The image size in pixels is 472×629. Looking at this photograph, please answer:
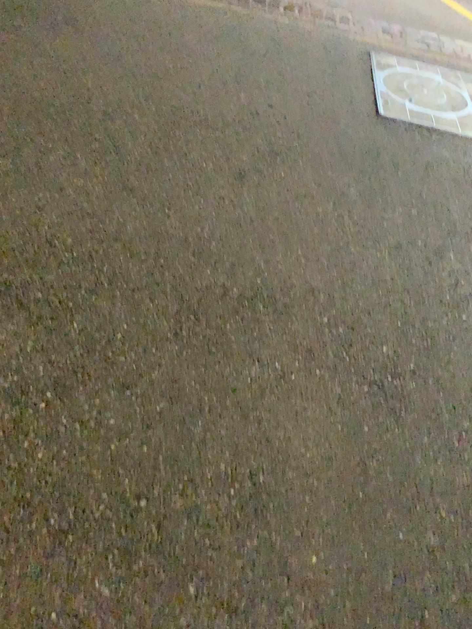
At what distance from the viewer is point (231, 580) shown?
131 cm

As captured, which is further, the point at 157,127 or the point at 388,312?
the point at 157,127

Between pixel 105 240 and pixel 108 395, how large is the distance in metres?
0.74

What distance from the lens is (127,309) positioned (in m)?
1.88

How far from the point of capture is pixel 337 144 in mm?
3035

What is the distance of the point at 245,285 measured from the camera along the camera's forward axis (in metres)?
2.08

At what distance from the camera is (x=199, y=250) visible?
217 centimetres

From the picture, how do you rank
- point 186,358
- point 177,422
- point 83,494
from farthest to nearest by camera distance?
point 186,358 > point 177,422 > point 83,494

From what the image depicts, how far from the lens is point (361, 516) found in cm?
150

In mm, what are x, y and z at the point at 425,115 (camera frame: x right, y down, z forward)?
(1280, -1296, 3502)

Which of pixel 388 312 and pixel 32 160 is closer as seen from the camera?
pixel 388 312

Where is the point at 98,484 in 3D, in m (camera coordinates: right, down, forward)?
(-0.37, 0.48, 1.43)

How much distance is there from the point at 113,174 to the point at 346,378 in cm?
143

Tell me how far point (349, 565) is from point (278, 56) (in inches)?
139

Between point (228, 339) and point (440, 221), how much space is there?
4.79 feet

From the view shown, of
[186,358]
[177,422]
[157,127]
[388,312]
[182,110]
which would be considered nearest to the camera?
[177,422]

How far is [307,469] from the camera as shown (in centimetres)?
157

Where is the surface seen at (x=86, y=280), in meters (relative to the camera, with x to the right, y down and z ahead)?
(-0.56, -0.10, 1.94)

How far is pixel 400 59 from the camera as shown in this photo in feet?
13.8

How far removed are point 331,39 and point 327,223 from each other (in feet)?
8.56

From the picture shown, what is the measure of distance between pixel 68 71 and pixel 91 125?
2.07ft

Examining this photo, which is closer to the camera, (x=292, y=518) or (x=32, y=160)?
(x=292, y=518)

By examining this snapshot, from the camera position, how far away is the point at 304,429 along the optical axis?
1667 mm
